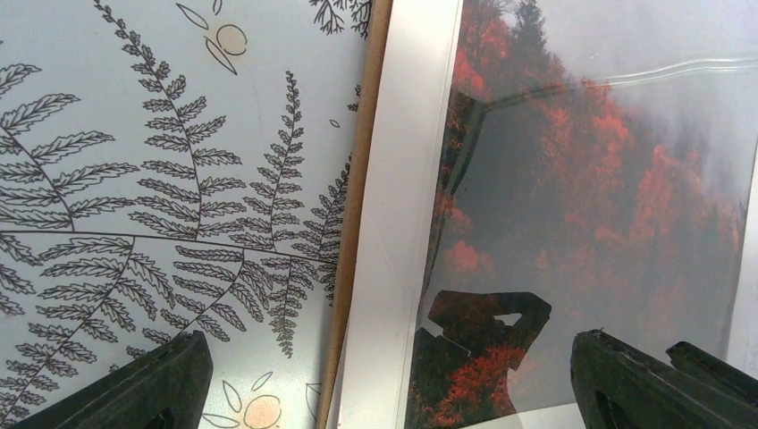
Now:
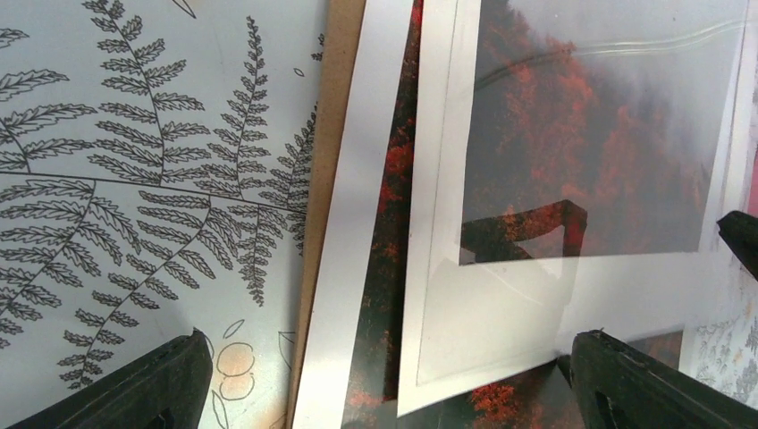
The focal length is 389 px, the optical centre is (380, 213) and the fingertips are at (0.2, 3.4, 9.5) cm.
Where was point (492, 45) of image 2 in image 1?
[528, 89]
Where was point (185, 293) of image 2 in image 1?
[216, 346]
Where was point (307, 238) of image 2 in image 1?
[337, 288]
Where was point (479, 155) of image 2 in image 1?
[512, 200]
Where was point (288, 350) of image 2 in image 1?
[314, 402]
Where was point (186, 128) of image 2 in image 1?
[223, 182]
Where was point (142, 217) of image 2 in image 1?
[177, 272]
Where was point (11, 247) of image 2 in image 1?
[52, 304]
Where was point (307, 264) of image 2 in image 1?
[337, 315]
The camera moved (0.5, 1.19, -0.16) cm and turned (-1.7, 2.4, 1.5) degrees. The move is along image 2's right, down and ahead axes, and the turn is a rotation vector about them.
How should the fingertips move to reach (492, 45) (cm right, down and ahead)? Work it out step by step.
Match in image 1: (528, 89)
Lens distortion: small
Without the rotation = (528, 89) rotated by (1.7, -2.4, -1.5) degrees = (508, 74)
Shift in y = 74 - 45 = 29 px
Pixels from centre = 74 - 213 = -139 px
Depth = (focal length · move down - pixels from centre · move ahead) / shift = (389 · 1.19 - (-139) · (-0.16)) / 29 = (462.91 - 22.24) / 29 = 440.67 / 29 = 15.2 cm
Right of the camera = (x - centre x) · depth / focal length = (492 - 380) · 15.2 / 389 = 4.4 cm
Down from the camera = (y - centre y) · depth / focal length = (45 - 213) · 15.2 / 389 = -6.6 cm
From the fingertips = (right, down, depth) - fingertips = (4.4, -6.6, 15.2) - (0.2, 3.4, 9.5) = (4.2, -10.0, 5.7) cm
Between the fingers? no
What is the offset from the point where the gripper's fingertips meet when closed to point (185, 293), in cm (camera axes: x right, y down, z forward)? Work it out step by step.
Match in image 1: (216, 346)
Lens distortion: small
Without the rotation = (216, 346) rotated by (1.7, -2.4, -1.5) degrees = (202, 340)
Shift in y = 340 - 293 = 47 px
Pixels from centre = 340 - 213 = 127 px
Depth = (focal length · move down - pixels from centre · move ahead) / shift = (389 · 1.19 - 127 · (-0.16)) / 47 = (462.91 - (-20.32)) / 47 = 483.23 / 47 = 10.3 cm
Right of the camera = (x - centre x) · depth / focal length = (185 - 380) · 10.3 / 389 = -5.2 cm
Down from the camera = (y - centre y) · depth / focal length = (293 - 213) · 10.3 / 389 = 2.1 cm
From the fingertips = (right, down, depth) - fingertips = (-5.2, 2.1, 10.3) - (0.2, 3.4, 9.5) = (-5.4, -1.3, 0.8) cm
Between the fingers? no
